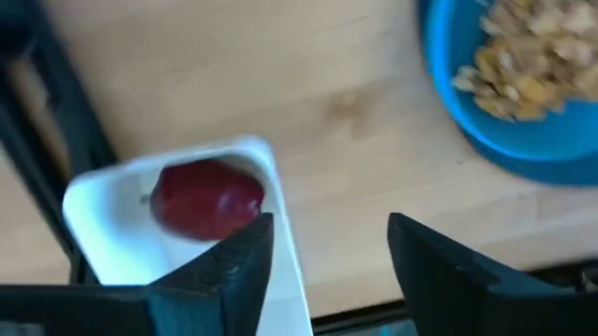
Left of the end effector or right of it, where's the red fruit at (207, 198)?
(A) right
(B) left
B
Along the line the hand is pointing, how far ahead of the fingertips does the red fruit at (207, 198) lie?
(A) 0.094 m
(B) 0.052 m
A
